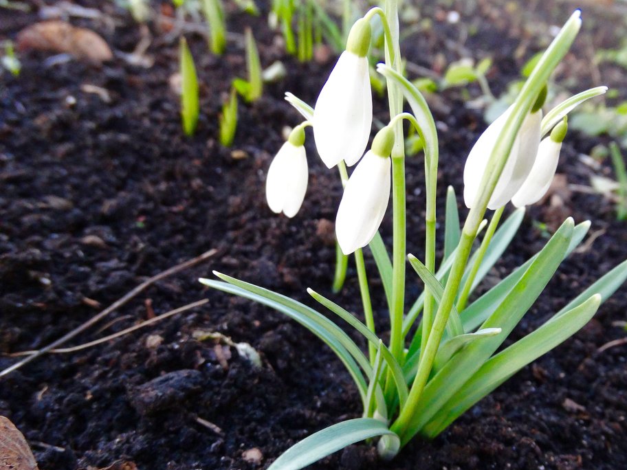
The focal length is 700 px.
<question>Give the true size of the fallen leaf fragment located at (64, 40) along its longest axis. Tell me briefly.</question>
<answer>Roughly 59 mm at its longest.</answer>
<question>Ignore everything else; how wide is the background sprout located at (189, 89)? Tell me briefly.</question>
<answer>Maybe 10 mm.</answer>
<question>How much is the width of the strap-shaped leaf located at (496, 319)? Tell me briefly.</question>
<answer>8 mm, roughly.</answer>
<question>What's the as-the-crow-flies distance from the fallen leaf fragment located at (64, 40) to the strap-shaped leaf located at (496, 319)? Tell me briefly.</question>
<answer>354 mm</answer>
<question>What is the longest measurement of the curved stem located at (478, 210)? Tell me briefly.</question>
<answer>Best guess, 120 mm.</answer>
<question>Find the depth of the strap-shaped leaf located at (496, 319). Tell me briefly.</question>
<answer>Somewhere near 225 mm.</answer>
